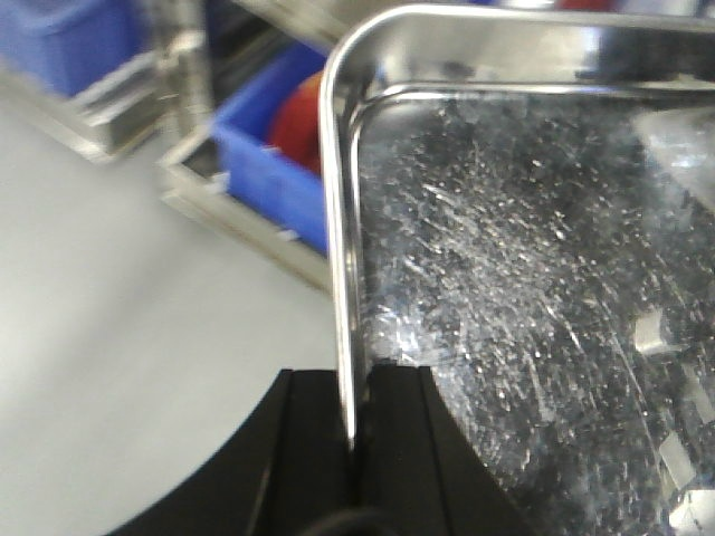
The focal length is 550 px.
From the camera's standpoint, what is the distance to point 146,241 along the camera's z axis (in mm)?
1131

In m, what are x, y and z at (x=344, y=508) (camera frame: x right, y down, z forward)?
(0.000, 0.040, 0.084)

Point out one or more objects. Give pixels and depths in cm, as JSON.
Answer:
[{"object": "silver tray", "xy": [503, 280], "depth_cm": 15.0}]

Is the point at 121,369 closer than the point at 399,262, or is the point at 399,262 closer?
the point at 399,262

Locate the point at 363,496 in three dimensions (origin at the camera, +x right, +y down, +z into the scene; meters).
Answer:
(0.003, 0.040, 0.087)

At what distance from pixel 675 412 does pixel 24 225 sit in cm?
118.1

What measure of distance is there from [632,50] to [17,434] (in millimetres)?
1081

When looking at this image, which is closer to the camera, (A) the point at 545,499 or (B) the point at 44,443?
(A) the point at 545,499

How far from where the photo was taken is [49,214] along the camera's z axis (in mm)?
1144

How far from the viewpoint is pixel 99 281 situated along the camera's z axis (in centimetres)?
103.6

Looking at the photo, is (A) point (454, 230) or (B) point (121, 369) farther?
(B) point (121, 369)

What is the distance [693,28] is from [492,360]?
15.3cm

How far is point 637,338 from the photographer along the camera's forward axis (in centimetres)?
15.2

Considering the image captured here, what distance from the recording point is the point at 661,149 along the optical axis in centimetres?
18.5

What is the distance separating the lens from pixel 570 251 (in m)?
0.16

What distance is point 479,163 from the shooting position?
0.16 meters

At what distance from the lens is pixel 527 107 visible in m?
0.17

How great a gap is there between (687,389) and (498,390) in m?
0.06
